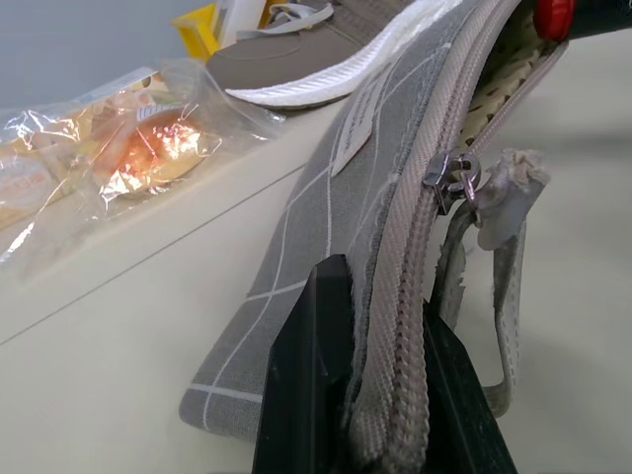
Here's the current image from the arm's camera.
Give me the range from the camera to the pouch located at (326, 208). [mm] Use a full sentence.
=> By my estimate, the pouch located at (326, 208) is 135 mm from the camera.
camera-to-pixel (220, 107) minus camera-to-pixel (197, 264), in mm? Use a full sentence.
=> The offset in depth of pixel (220, 107) relative to pixel (197, 264) is 97 mm.
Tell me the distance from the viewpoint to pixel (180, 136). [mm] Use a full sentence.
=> Pixel (180, 136) sits 297 mm from the camera.
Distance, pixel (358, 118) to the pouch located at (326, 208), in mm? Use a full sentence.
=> Pixel (358, 118) and the pouch located at (326, 208) are 34 mm apart.
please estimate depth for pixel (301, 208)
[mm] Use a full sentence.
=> Pixel (301, 208) appears at a camera distance of 157 mm.
